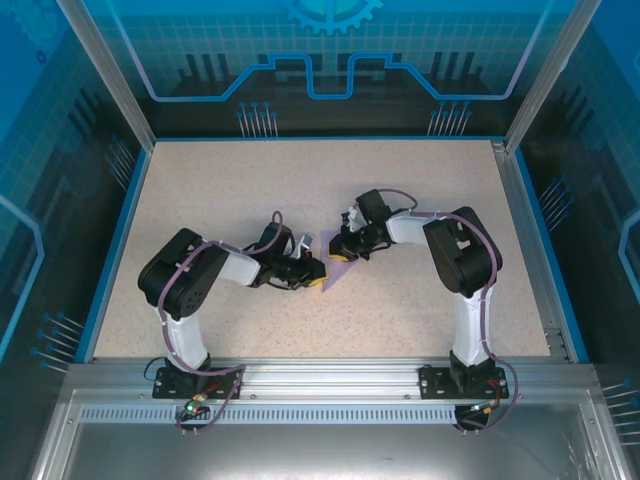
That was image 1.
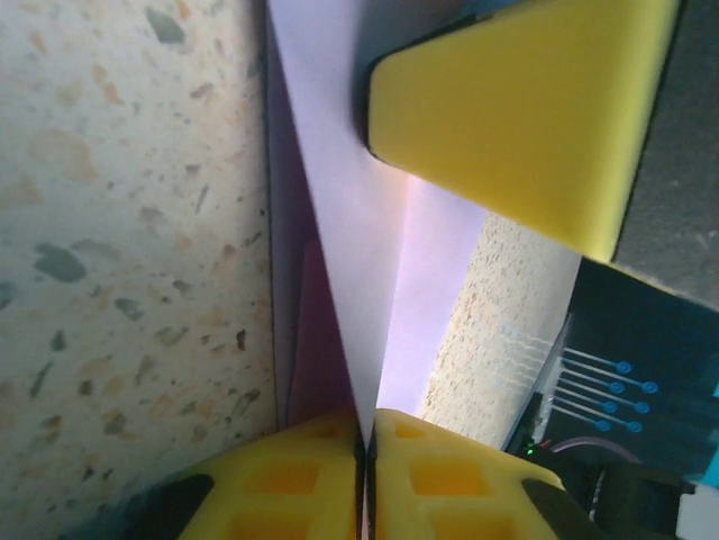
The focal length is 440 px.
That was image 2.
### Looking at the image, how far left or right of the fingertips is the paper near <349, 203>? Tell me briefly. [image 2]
My estimate is 3 millimeters to the left.

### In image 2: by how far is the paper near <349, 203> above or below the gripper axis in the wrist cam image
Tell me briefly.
Shift 49 millimeters up to line up.

